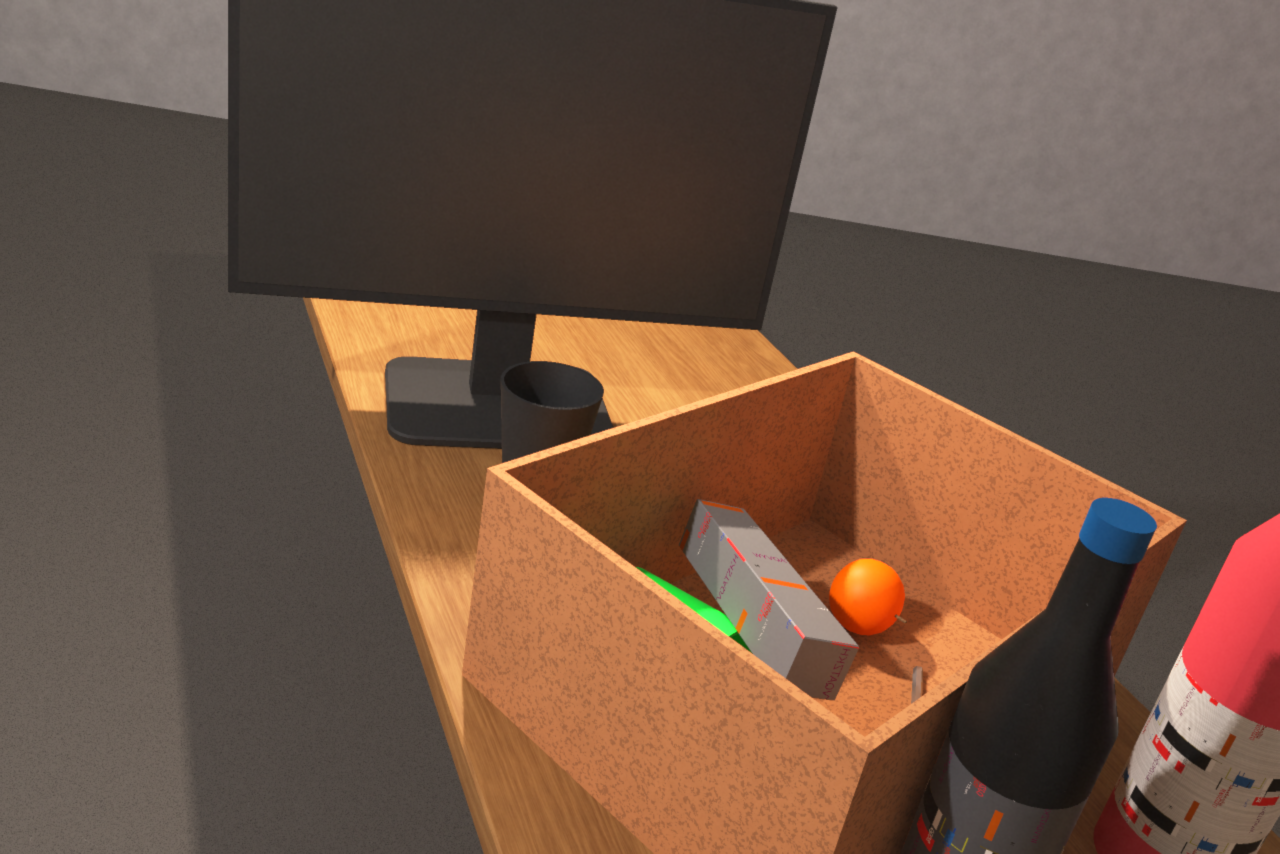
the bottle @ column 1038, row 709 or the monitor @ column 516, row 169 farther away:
the monitor
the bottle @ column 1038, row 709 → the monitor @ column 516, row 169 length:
68.0 centimetres
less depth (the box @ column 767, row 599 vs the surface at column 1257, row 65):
the box @ column 767, row 599
